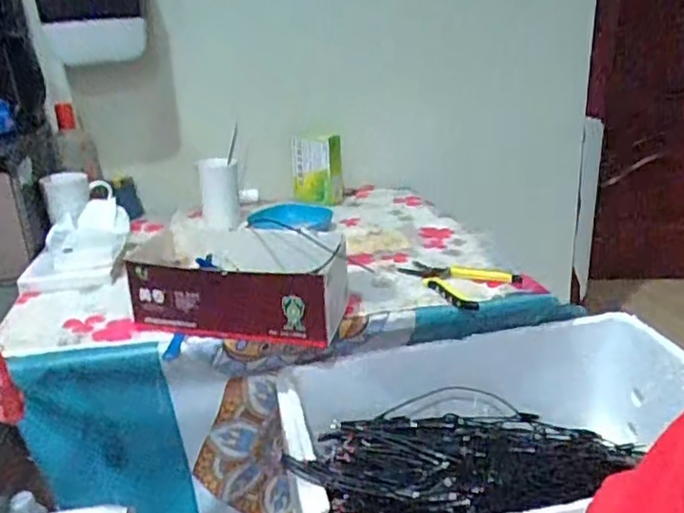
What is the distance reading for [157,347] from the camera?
2.440 ft

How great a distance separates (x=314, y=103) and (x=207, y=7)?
0.279m

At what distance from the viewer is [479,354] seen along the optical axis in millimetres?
871

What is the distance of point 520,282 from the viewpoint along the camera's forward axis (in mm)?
855

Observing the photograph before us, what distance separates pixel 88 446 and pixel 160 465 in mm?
96

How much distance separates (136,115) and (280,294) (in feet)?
1.894

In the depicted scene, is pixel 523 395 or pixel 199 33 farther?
pixel 199 33

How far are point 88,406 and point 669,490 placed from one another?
65.2 cm

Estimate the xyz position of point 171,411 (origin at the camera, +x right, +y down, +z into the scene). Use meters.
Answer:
(-0.215, 0.195, 0.785)

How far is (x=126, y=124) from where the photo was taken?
1.115 metres

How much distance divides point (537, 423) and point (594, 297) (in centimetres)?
127.7

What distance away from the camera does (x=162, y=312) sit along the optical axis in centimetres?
75.6

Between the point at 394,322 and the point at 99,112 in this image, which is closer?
the point at 394,322

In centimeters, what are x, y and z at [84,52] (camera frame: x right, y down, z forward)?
(-41.9, -33.1, 101.6)

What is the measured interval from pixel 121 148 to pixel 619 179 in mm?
1486

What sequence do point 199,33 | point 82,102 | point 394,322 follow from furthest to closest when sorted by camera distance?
1. point 199,33
2. point 82,102
3. point 394,322

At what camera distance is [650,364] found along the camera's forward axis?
0.842 meters

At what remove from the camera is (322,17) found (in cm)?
90.1

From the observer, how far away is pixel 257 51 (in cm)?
120.4

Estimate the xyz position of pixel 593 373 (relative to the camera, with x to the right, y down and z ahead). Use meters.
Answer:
(0.362, 0.168, 0.900)

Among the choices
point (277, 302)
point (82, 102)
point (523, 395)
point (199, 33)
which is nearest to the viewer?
point (277, 302)

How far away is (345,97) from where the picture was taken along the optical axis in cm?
107.5

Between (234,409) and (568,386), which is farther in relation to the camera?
(568,386)
